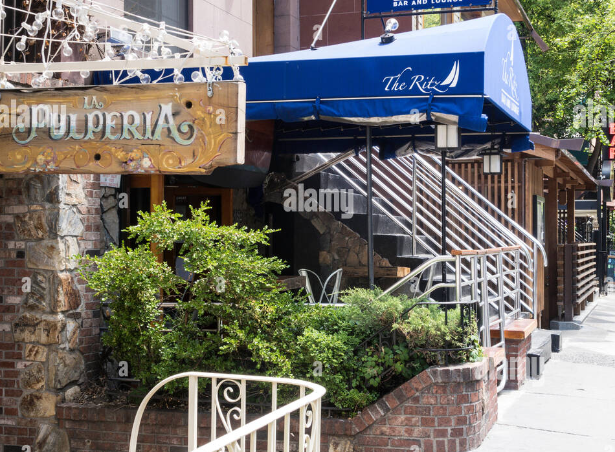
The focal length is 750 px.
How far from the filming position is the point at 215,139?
416 cm

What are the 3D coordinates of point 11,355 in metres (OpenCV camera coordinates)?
(-2.55, 1.12, 6.51)

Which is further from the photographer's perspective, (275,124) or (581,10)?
(581,10)

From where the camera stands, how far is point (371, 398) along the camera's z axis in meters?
6.00

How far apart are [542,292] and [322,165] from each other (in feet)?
18.2

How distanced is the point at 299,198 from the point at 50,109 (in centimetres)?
519

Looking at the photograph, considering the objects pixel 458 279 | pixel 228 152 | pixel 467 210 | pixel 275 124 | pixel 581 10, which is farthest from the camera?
pixel 581 10

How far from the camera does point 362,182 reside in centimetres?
1019

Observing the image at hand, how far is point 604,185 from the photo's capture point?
21.9 m

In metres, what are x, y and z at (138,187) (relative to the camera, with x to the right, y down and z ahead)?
(-1.73, -0.40, 7.75)

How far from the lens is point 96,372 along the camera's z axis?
6.75 m

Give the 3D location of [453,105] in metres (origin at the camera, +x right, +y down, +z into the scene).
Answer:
(1.25, -1.03, 6.42)

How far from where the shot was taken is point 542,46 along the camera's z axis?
646 inches

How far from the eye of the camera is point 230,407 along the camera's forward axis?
20.7ft

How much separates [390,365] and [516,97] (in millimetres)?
3441

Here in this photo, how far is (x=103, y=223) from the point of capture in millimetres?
6994

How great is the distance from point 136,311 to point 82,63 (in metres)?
2.35

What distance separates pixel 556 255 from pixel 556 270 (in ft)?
0.99

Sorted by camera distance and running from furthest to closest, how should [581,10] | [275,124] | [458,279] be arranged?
[581,10] → [275,124] → [458,279]

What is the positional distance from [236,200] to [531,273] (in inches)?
166

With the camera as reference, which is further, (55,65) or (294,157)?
(294,157)

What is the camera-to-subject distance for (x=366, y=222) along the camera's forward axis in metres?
9.09

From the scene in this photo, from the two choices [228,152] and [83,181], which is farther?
[83,181]
